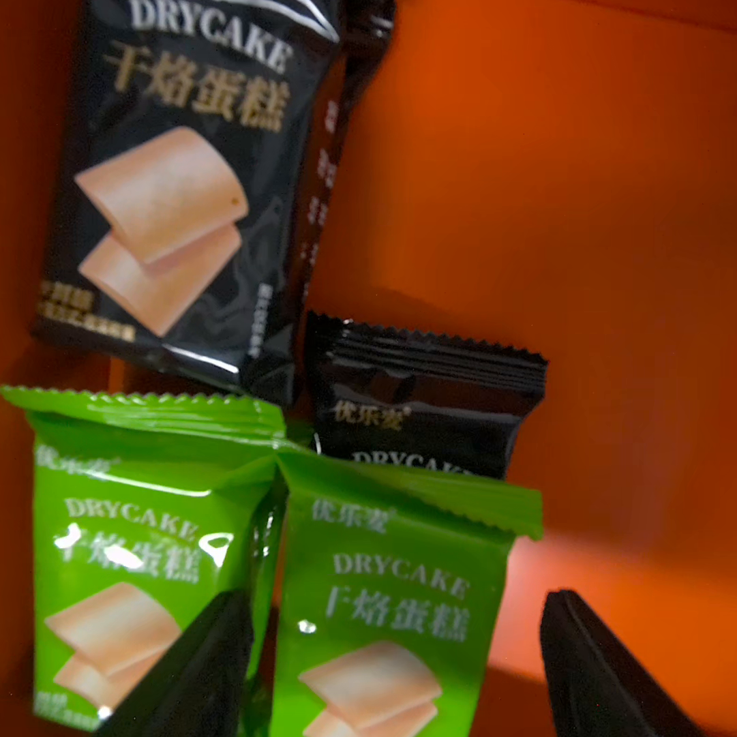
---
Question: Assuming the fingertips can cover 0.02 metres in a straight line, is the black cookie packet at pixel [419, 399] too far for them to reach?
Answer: Yes.

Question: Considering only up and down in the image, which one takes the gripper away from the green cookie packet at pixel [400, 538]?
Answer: Down.

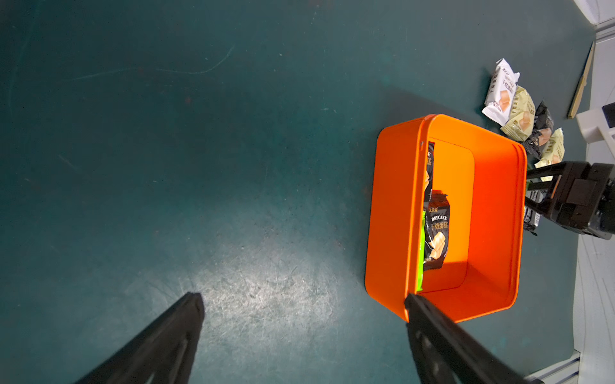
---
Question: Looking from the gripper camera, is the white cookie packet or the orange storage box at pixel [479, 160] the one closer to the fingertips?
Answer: The orange storage box.

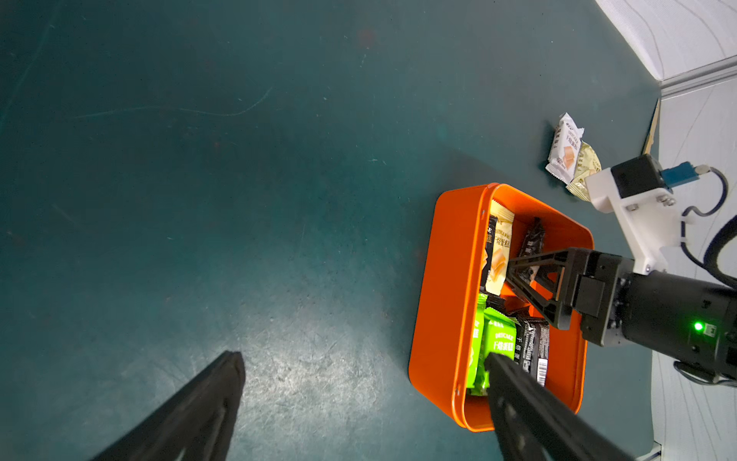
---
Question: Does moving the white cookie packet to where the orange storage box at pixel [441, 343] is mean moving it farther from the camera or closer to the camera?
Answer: Closer.

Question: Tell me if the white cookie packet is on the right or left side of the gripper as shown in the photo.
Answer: Right.

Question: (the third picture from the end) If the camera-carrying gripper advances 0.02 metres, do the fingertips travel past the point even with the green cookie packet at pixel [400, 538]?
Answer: Yes.

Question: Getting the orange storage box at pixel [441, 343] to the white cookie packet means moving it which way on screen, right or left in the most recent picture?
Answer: Right.

